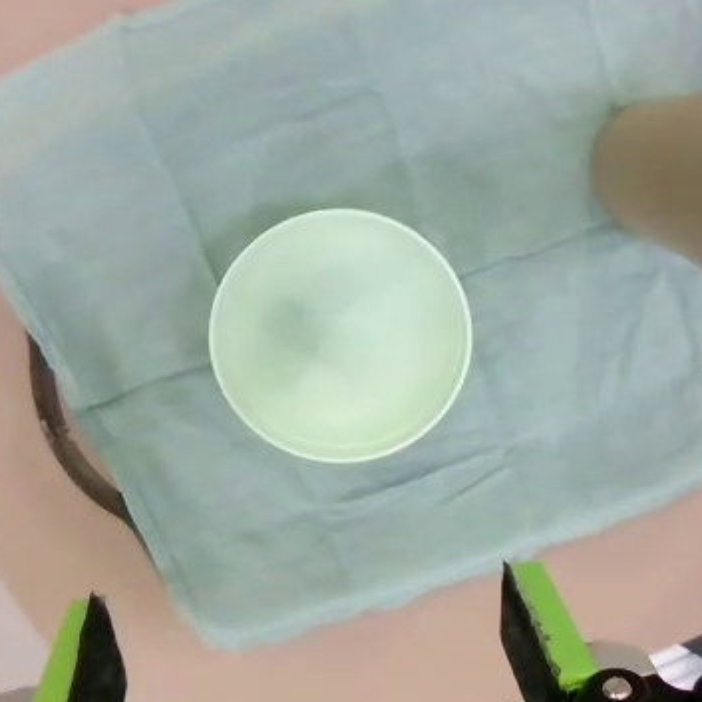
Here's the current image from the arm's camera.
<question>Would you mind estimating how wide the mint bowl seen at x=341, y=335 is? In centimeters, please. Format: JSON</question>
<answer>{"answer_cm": 11.7}</answer>
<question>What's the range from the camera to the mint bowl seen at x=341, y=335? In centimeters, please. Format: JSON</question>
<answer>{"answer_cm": 35.7}</answer>
